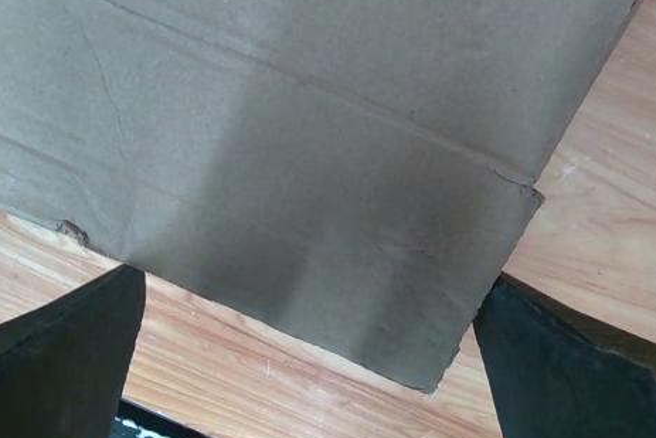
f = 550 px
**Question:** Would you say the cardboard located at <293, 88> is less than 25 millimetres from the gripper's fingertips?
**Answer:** No

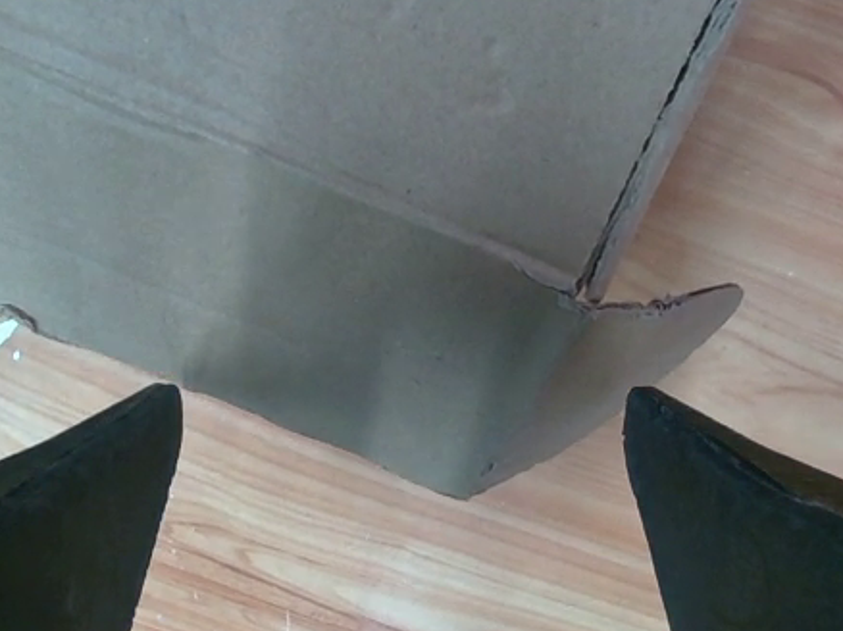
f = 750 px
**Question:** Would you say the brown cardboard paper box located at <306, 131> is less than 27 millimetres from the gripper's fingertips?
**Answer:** No

